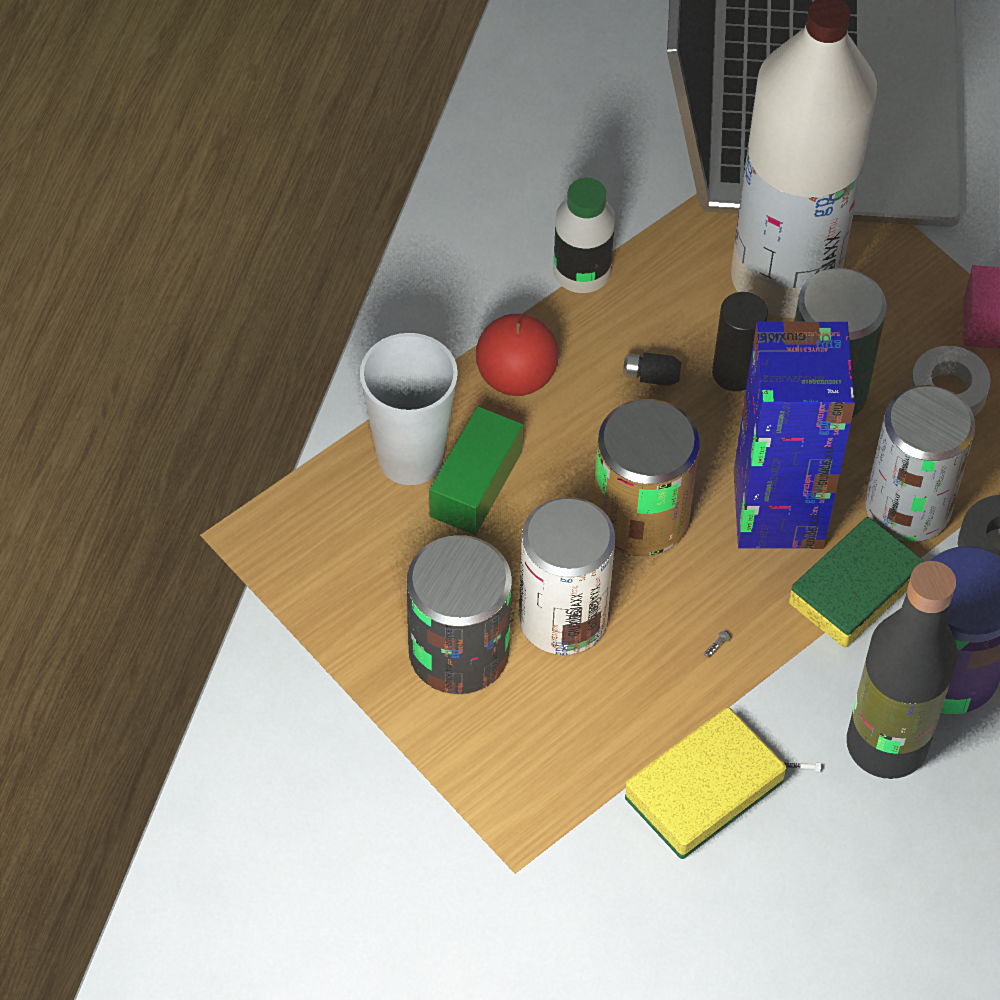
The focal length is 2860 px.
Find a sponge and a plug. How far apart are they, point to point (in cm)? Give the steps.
Sponge: pixel (854, 582), depth ≈ 211.6 cm
Plug: pixel (653, 368), depth ≈ 222.0 cm
Difference in the image plane ≈ 21.7 cm
Depth difference = 222.0 − 211.6 = 10.4 cm
Straight-line distance = √(difference in the image plane² + depth difference²) = √(21.7² + 10.4²) = 24.1 cm
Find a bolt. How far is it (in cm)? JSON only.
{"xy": [717, 643], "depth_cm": 210.9}
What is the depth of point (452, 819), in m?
2.037
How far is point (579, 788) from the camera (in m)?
2.051
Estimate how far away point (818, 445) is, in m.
2.039
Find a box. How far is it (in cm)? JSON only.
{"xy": [792, 434], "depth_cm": 202.7}
